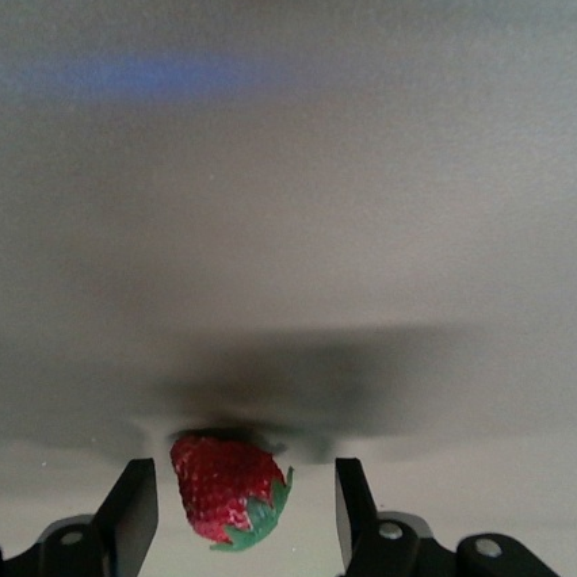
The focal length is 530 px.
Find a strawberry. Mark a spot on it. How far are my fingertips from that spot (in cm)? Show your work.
Where the fingertips would meet: at (245, 482), depth ≈ 16.4 cm
Strawberry: at (236, 489), depth ≈ 14.7 cm
Forward = object depth − fingertip depth = 14.7 − 16.4 = -1.7 cm
Right of the fingertips ≈ -0.1 cm
Down from the fingertips ≈ -0.4 cm
Total distance = √(forward² + right² + down²) = √((-1.7)² + (-0.1)² + (-0.4)²) = 1.7 cm
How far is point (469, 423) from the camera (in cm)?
16.3
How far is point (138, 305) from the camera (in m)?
0.13
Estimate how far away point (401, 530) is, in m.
0.11
